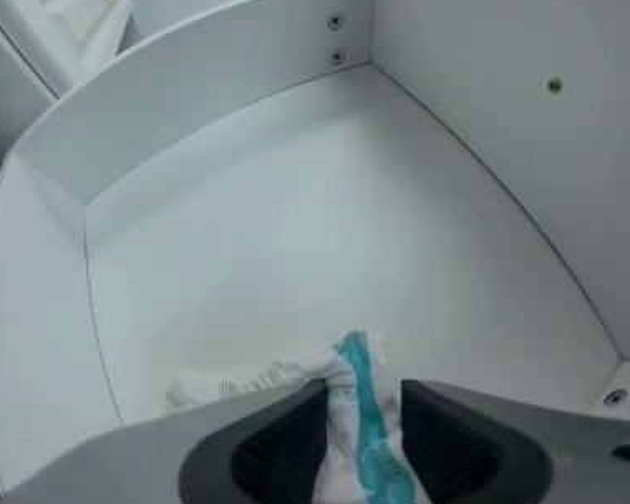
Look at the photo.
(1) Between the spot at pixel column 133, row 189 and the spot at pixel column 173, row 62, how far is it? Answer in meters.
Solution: Looks like 0.108 m.
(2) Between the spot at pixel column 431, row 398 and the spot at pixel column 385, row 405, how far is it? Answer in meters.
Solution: Looks like 0.034 m.
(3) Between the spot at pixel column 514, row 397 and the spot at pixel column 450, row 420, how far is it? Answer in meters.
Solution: Looks like 0.104 m.
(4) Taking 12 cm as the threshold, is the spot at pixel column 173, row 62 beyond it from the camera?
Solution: yep
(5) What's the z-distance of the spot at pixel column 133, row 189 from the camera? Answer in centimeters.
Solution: 19.5 cm from the camera.
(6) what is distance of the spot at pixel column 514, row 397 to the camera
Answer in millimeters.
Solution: Close to 106 mm.
